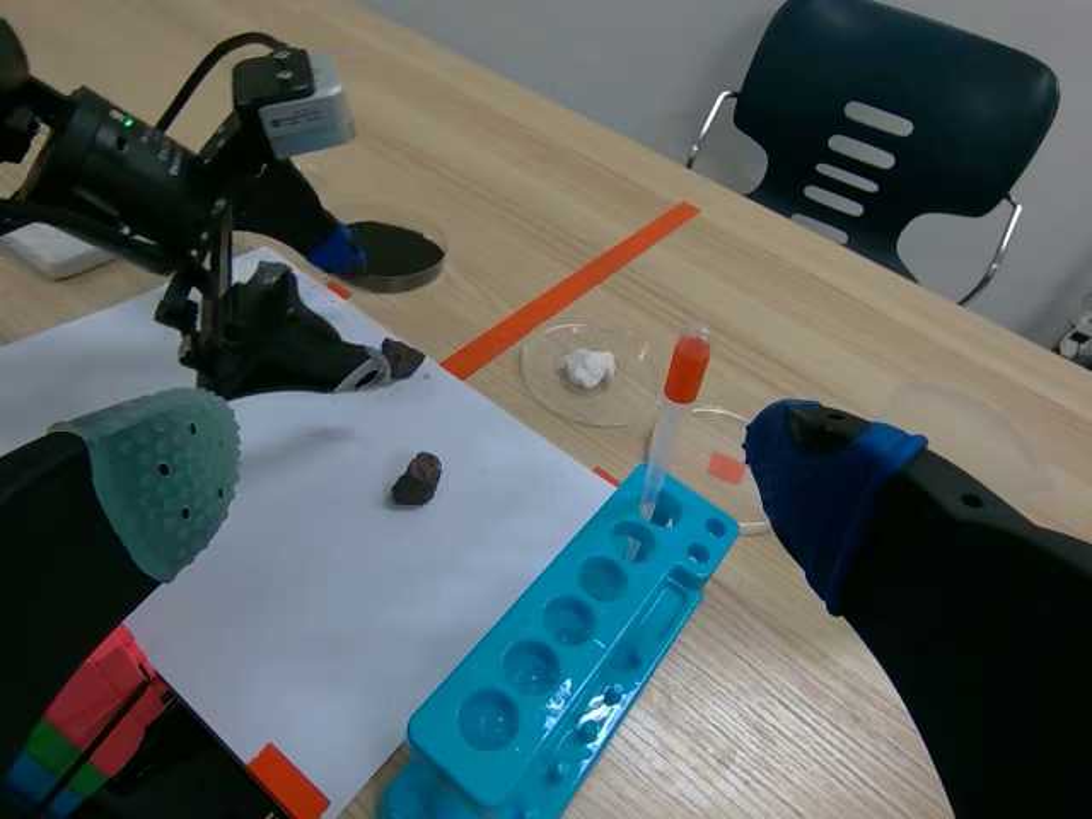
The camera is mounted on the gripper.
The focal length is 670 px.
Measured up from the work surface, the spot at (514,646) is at 0.07 meters.
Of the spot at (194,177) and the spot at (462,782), the spot at (462,782) is lower.
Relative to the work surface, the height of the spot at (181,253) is 0.09 meters.
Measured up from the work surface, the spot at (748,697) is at 0.00 meters.
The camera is 0.29 meters above the work surface.
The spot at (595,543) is 0.07 meters above the work surface.
